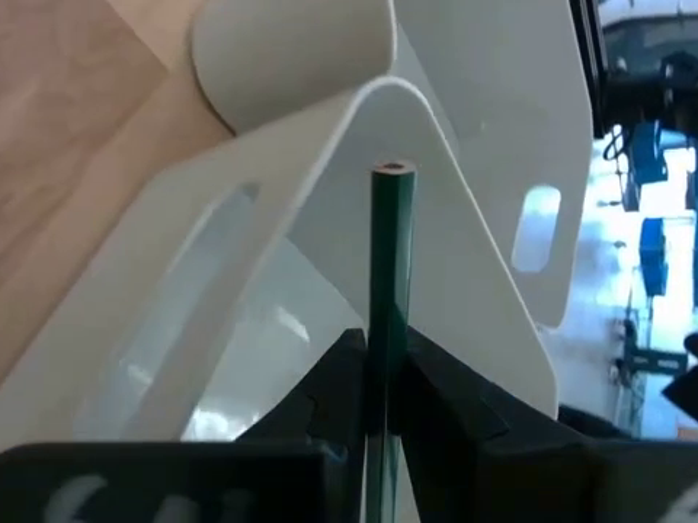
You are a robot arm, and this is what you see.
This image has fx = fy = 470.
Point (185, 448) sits 3.5 cm from the camera.
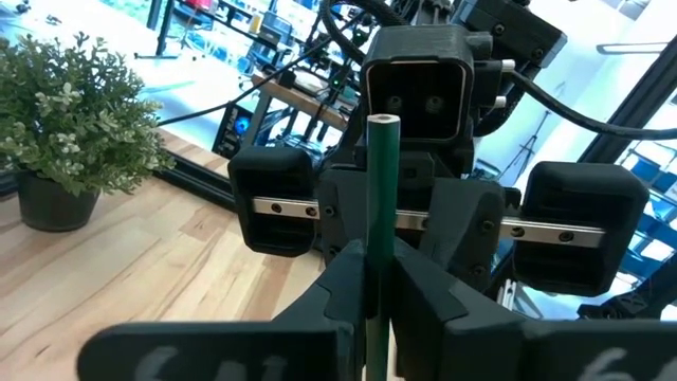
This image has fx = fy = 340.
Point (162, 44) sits 382.2 cm from the camera.
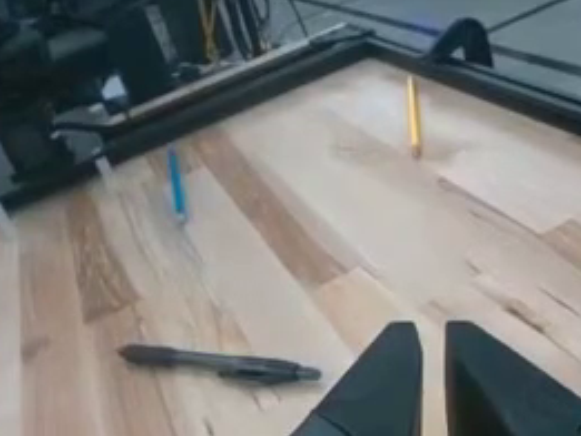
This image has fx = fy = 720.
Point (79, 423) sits 40.1 cm from the camera.
